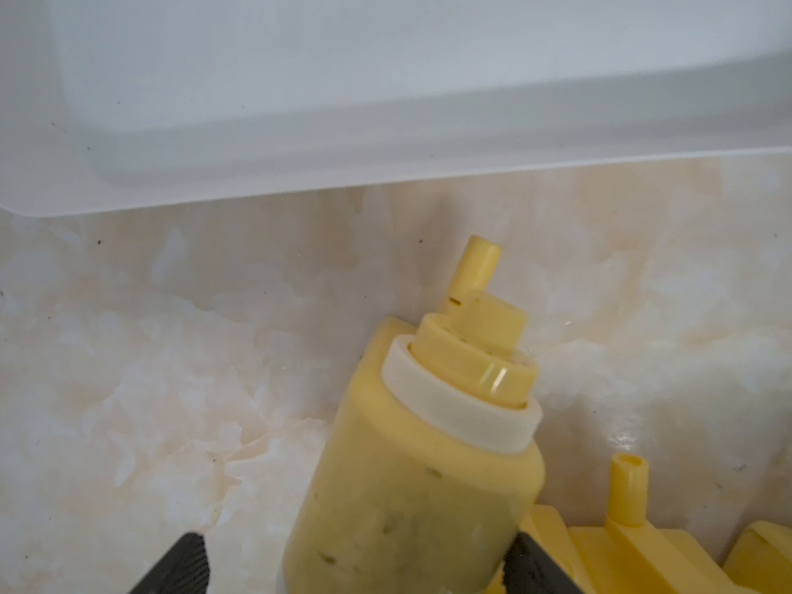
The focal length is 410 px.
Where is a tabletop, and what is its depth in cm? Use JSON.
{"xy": [29, 380], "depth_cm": 18.5}
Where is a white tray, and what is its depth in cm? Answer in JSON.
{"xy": [346, 93], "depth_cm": 13.8}
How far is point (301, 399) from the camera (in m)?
0.168
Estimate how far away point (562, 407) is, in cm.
15.3
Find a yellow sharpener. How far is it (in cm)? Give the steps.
Pixel: (410, 489)
Edges: (333, 425), (521, 522)
Apparent span = √((521 − 333)² + (522 − 425)²) = 212 px
Actual span ≈ 4.2 cm
Depth = focal length × actual span ÷ apparent span = 410 × 4.2 ÷ 212 = 8.1 cm
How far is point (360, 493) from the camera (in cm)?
8.2
